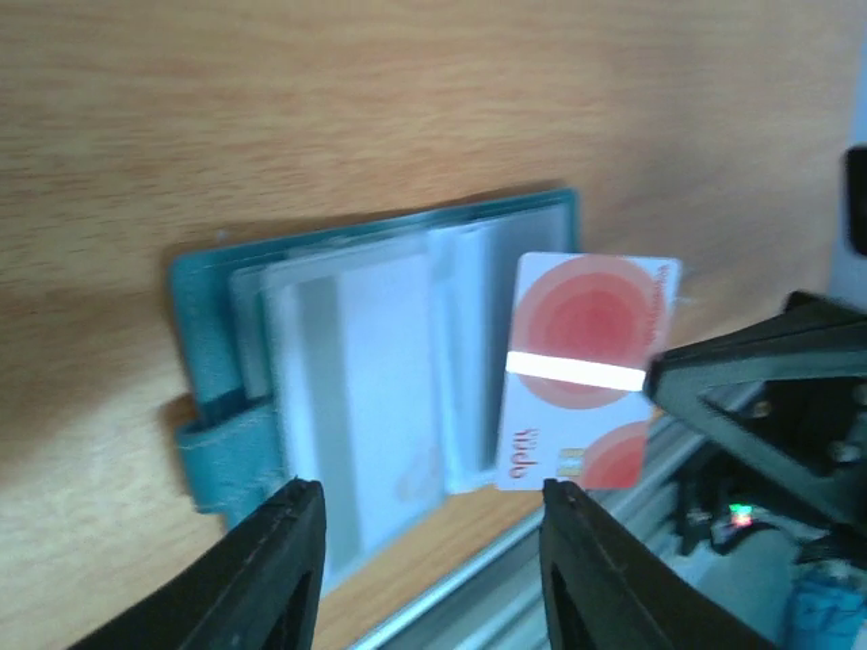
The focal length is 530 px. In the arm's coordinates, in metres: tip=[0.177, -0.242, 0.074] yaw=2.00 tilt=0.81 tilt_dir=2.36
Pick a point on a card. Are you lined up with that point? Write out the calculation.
Card: at (591, 314)
Going straight down, the gripper lands at: (292, 428)
Gap right in the picture ~ 0.095 m
Gap up in the picture ~ 0.021 m
Picture right, in the arm's axes = (cos(yaw), sin(yaw)) = (cos(2.00), sin(2.00)) = (-0.416, 0.909)
Picture up, in the arm's axes = (-sin(yaw), cos(yaw)) = (-0.909, -0.416)
Move = gap right * picture right + gap up * picture up = 0.095 * (-0.416, 0.909) + 0.021 * (-0.909, -0.416) = (-0.059, 0.078) m
New position = tip + move = (0.177, -0.242) + (-0.059, 0.078) = (0.118, -0.164) m
Length of the move = sqrt((-0.059)**2 + 0.078**2) = 0.098 m
Lined up (within 0.02 m)? 0.098 >= 0.02, so no
